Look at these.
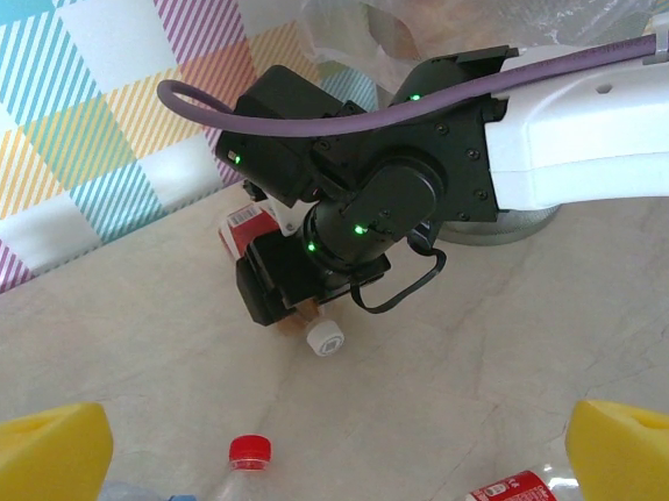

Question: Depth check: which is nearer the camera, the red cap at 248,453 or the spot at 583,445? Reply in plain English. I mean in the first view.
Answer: Looks like the spot at 583,445.

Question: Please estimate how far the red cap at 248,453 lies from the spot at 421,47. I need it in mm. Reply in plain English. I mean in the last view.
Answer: It comes to 320 mm.

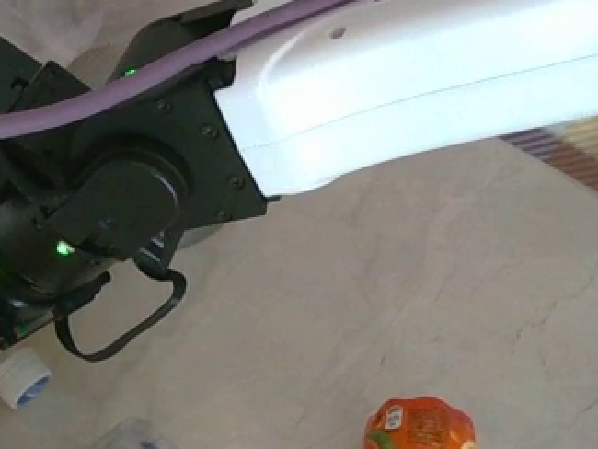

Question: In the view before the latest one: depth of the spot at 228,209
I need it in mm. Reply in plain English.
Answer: 590 mm, roughly.

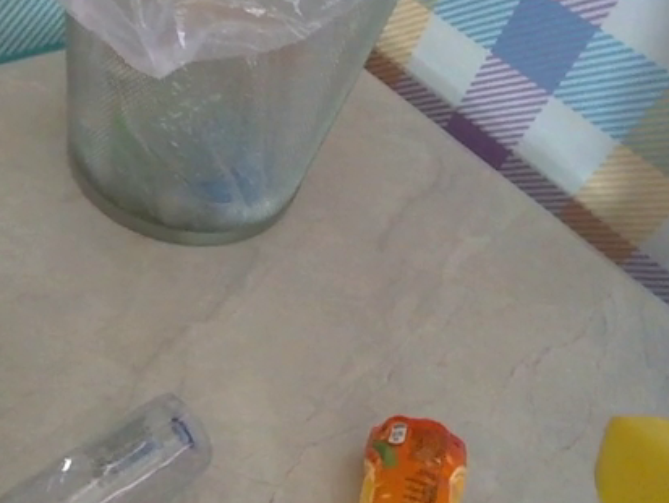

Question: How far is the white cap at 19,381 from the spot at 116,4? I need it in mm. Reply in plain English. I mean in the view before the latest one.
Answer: Around 221 mm.

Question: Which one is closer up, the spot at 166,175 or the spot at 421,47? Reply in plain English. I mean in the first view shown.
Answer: It's the spot at 421,47.

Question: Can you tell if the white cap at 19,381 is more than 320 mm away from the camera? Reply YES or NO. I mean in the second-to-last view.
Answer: YES.

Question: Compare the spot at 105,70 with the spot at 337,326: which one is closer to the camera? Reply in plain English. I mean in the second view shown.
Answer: The spot at 105,70 is the nearer one.

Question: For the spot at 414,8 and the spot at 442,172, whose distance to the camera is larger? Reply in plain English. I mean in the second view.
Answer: The spot at 442,172, by depth.

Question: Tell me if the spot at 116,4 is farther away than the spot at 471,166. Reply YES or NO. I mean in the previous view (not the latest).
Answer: NO.

